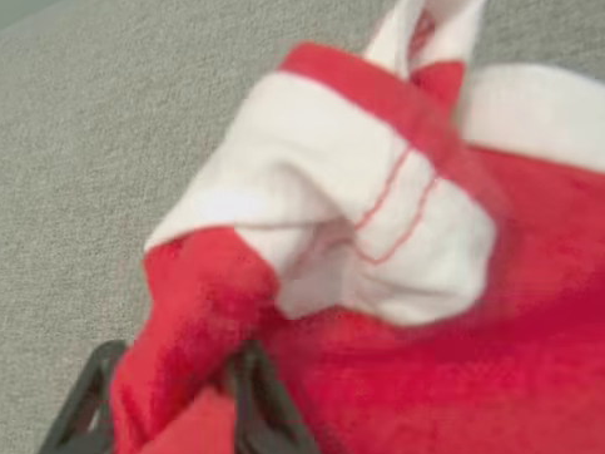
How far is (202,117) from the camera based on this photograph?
21.6 cm

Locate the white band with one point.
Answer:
(342, 197)

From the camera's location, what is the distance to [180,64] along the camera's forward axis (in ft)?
0.772

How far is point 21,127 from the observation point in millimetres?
263

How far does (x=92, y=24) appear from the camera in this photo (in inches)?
11.23

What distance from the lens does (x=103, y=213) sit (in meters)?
0.214

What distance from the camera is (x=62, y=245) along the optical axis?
0.216 meters

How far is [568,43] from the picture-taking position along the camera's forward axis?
0.572 ft

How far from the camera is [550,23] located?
179mm
